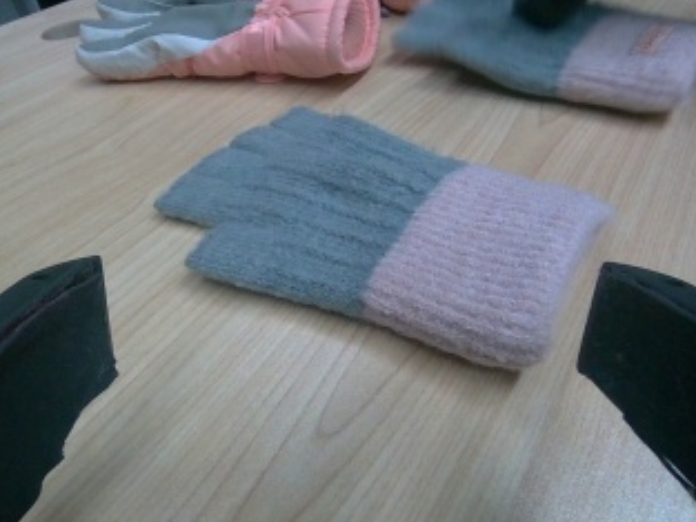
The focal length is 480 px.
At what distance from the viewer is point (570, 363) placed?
144 millimetres

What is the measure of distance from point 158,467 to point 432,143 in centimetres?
17.9

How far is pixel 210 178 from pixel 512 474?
156 millimetres

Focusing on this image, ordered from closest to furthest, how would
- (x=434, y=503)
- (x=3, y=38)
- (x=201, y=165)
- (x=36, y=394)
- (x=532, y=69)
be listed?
(x=36, y=394)
(x=434, y=503)
(x=201, y=165)
(x=532, y=69)
(x=3, y=38)

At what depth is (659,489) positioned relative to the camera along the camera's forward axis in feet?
0.392

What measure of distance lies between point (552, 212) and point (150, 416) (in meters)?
0.139

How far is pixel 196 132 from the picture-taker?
0.250m

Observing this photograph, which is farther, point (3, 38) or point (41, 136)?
point (3, 38)

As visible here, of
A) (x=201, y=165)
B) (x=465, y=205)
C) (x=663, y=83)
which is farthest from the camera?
(x=663, y=83)

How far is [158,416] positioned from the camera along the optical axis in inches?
5.25

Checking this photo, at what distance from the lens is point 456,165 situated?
0.196 meters

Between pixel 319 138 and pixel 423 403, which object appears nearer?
pixel 423 403

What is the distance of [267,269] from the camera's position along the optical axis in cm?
16.2

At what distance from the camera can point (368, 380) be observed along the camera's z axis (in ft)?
0.462

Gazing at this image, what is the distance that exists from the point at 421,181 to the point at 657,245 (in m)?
0.084

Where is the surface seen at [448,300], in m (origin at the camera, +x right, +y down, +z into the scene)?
(0.028, 0.012, 0.142)

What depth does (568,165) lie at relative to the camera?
0.215 meters

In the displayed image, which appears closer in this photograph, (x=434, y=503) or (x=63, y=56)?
(x=434, y=503)

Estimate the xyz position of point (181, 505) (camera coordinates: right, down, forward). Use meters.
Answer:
(-0.042, 0.061, 0.116)

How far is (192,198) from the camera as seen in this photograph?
0.643ft

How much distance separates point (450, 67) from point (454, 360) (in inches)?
8.18

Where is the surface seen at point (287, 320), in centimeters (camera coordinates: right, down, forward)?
(-2.0, 2.0, 15.7)

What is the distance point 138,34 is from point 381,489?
29.5cm
